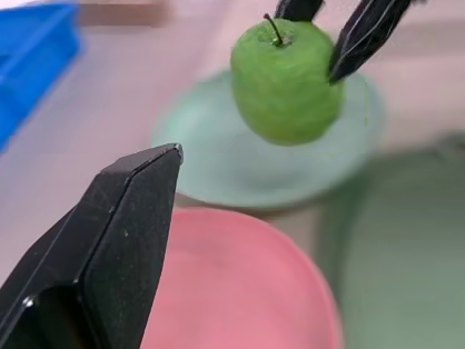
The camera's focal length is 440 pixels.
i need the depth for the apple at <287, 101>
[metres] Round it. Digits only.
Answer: 0.25
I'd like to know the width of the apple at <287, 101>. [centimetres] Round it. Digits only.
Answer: 6
